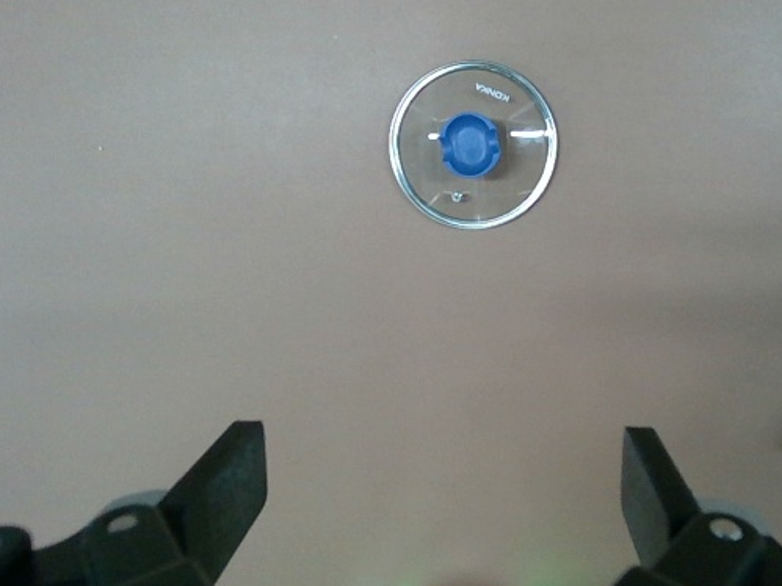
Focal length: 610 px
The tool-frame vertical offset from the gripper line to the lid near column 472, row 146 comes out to 4 inches up.
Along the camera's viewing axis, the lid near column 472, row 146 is 23 inches out.
